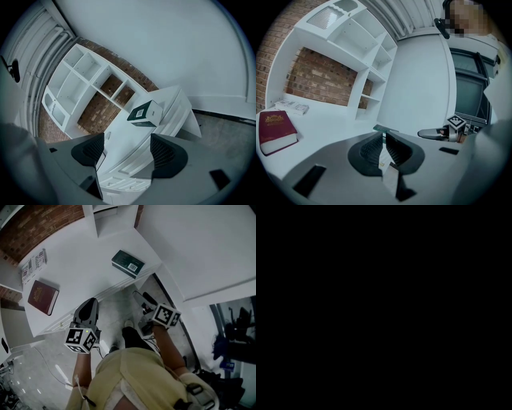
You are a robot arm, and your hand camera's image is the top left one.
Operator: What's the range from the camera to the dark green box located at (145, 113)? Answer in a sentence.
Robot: It's 8.0 inches away.
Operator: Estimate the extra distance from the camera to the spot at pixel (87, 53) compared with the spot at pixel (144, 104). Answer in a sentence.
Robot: I'd say 9.2 inches.
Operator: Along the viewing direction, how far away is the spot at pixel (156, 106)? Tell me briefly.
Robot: Around 8.8 inches.
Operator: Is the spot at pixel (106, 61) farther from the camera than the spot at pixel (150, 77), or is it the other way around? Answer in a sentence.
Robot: The spot at pixel (150, 77) lies farther out.
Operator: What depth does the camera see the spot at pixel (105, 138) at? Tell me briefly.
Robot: Maybe 26.0 inches.
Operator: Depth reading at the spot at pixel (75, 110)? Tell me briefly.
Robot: Approximately 20.8 inches.
